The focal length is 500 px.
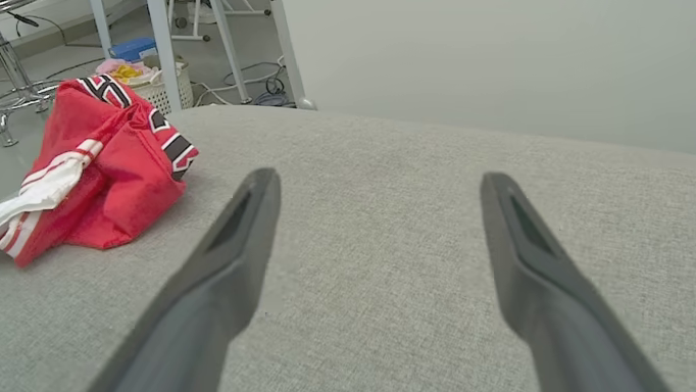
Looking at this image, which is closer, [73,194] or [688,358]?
[688,358]

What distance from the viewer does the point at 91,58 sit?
2.458m

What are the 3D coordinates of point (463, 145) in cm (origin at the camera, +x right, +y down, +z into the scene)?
(10.0, -4.4, 42.9)

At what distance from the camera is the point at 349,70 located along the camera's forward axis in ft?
2.639

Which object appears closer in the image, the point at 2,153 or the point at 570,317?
the point at 570,317

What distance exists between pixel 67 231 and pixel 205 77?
5.354ft

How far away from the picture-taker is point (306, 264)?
0.326 metres

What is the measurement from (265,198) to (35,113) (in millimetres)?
2321

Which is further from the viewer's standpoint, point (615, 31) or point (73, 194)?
point (615, 31)

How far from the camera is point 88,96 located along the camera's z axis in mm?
425

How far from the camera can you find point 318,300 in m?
0.299

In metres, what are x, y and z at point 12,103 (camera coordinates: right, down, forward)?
(-1.240, -0.341, 1.835)

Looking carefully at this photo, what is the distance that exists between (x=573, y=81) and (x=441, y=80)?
0.598 feet

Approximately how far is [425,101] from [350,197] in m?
0.411

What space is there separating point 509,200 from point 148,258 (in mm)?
326

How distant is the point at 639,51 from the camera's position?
535 mm

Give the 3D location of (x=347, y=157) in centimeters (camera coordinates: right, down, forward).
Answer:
(0.0, -3.4, 43.5)

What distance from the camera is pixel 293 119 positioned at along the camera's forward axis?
0.546 meters

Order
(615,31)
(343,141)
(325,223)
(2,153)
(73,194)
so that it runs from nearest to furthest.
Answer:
(325,223)
(73,194)
(343,141)
(615,31)
(2,153)

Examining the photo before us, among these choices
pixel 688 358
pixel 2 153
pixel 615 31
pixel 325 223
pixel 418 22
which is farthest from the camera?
pixel 2 153

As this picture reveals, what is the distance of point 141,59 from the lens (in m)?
1.707

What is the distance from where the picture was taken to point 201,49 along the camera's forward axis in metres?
2.278

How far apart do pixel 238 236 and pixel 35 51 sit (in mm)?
3305
